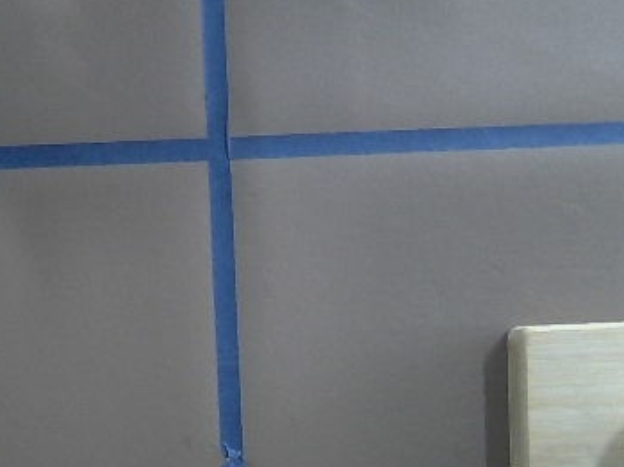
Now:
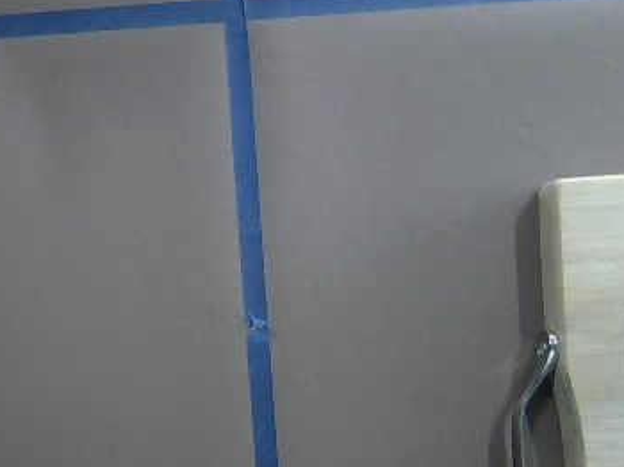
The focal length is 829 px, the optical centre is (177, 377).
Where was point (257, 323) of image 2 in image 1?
[232, 454]
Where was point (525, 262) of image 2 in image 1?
[492, 401]
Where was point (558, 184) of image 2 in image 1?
[526, 331]
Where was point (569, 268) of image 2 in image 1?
[534, 413]
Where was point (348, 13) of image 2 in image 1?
[328, 156]
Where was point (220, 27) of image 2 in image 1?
[204, 165]
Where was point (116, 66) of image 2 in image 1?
[102, 200]
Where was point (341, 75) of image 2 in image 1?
[320, 216]
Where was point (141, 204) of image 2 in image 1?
[122, 334]
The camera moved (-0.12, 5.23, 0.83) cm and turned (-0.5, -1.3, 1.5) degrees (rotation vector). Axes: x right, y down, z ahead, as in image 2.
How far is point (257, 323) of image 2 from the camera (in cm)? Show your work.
Match in image 1: (232, 454)
Lens distortion: small
Without the rotation = (232, 454) rotated by (0.5, 1.3, -1.5) degrees = (253, 445)
Shift in y = 445 − 323 = 122 px
Pixels from centre = 445 − 377 = 68 px
Depth = (focal length × move down − pixels from centre × move ahead) / shift = (829 × 5.23 − 68 × 0.83) / 122 = (4335.67 − 56.44) / 122 = 4279.23 / 122 = 35.1 cm
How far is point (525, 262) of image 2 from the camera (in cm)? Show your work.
Match in image 1: (492, 401)
Lens distortion: small
Without the rotation = (492, 401) rotated by (0.5, 1.3, -1.5) degrees = (514, 385)
Shift in y = 385 − 262 = 123 px
Pixels from centre = 385 − 377 = 8 px
Depth = (focal length × move down − pixels from centre × move ahead) / shift = (829 × 5.23 − 8 × 0.83) / 123 = (4335.67 − 6.64) / 123 = 4329.03 / 123 = 35.2 cm
